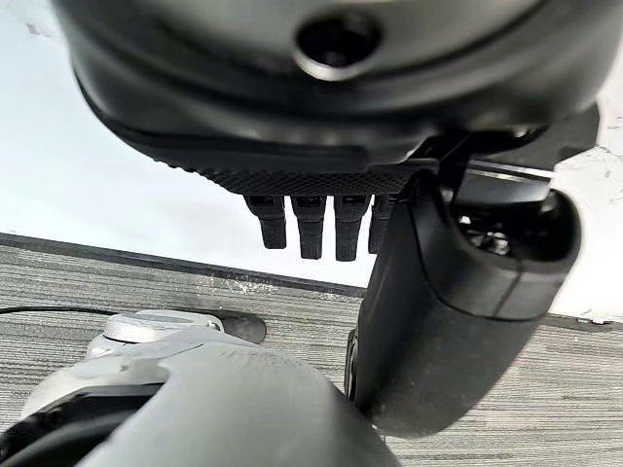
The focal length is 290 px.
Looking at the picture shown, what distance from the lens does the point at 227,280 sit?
22.87 inches

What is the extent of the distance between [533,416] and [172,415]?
0.91 m

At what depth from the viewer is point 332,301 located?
2.088ft

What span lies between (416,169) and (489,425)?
0.83 metres

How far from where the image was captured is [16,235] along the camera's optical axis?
1.487ft

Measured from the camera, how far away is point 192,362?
9.7cm

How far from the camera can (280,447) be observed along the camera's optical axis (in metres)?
0.07

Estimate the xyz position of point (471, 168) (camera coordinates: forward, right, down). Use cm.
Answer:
(5.4, 2.7, -1.4)

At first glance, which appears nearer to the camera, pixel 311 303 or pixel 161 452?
pixel 161 452

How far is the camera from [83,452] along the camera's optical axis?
75 millimetres

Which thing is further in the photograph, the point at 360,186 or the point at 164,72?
the point at 360,186

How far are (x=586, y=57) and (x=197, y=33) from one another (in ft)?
0.19

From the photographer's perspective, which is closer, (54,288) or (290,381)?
(290,381)

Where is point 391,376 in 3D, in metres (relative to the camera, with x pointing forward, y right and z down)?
(0.067, 0.015, 0.030)

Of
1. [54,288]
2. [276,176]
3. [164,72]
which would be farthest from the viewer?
[54,288]

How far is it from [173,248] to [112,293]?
0.17 meters

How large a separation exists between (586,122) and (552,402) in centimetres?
94.0

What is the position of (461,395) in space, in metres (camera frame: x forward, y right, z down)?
(0.064, 0.030, 0.033)

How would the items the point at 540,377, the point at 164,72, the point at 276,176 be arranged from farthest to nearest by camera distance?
the point at 540,377 > the point at 276,176 > the point at 164,72

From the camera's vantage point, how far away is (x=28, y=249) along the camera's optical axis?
0.47 meters

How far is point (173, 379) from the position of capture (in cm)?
8.9

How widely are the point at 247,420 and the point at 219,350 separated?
40 mm

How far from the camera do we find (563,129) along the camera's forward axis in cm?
5.2
